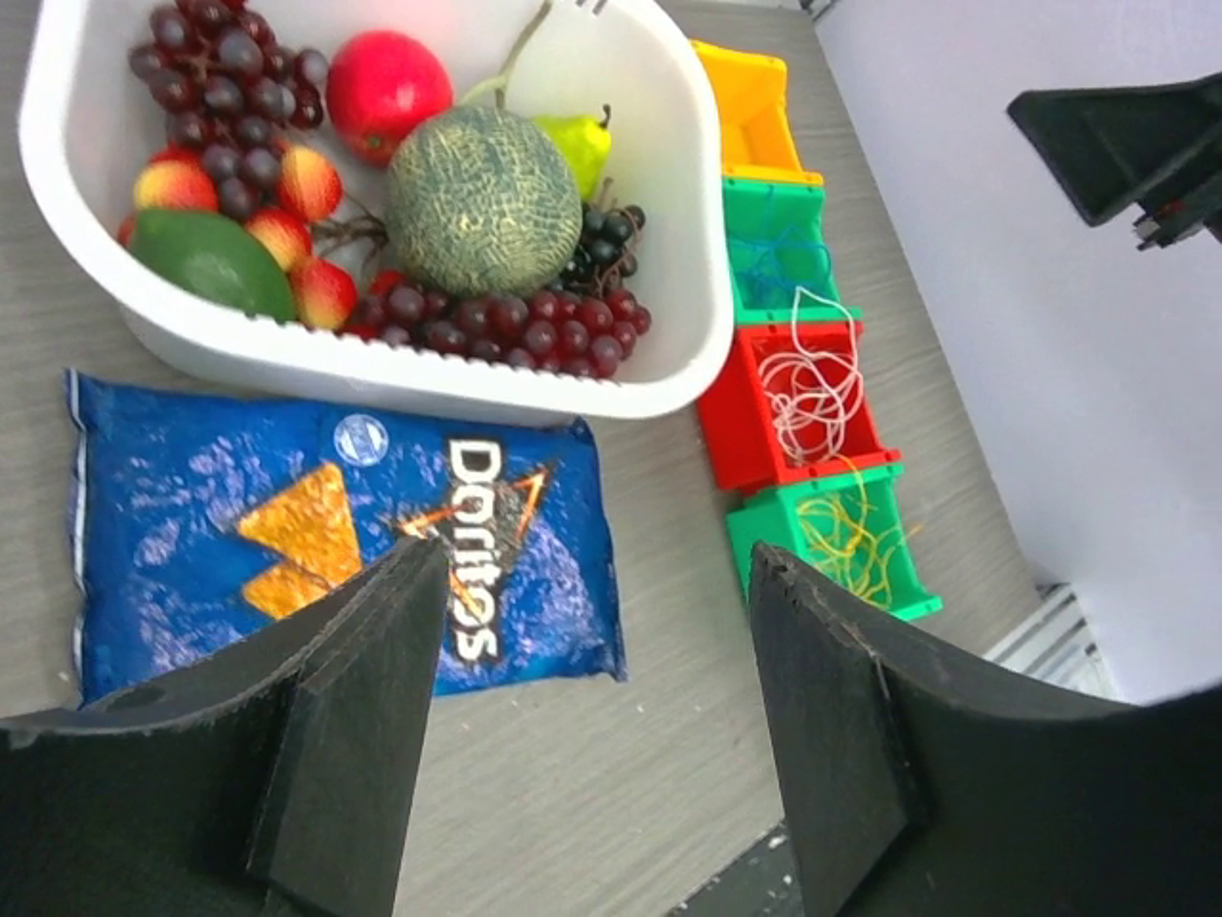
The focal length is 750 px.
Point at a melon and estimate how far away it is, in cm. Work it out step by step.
Position in the image: (485, 199)
Endpoints: (388, 201), (579, 201)
Size in the image = 579 - 388 = 191 px
Real size ~ 11.0 cm
Depth = focal length * real size / size in the image = 750 * 11.0 / 191 = 43.2 cm
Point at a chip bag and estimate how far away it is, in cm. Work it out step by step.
Position in the image: (222, 511)
Endpoints: (71, 537), (605, 525)
Size in the image = sqrt((605 - 71)**2 + (537 - 525)**2) = 534 px
Real size ~ 29.4 cm
Depth = focal length * real size / size in the image = 750 * 29.4 / 534 = 41.3 cm
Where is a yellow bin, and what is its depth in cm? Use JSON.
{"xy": [749, 81], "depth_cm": 65.1}
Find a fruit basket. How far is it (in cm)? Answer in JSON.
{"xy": [90, 125], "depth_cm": 32.4}
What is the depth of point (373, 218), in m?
0.477
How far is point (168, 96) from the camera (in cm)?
38.1
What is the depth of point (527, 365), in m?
0.416
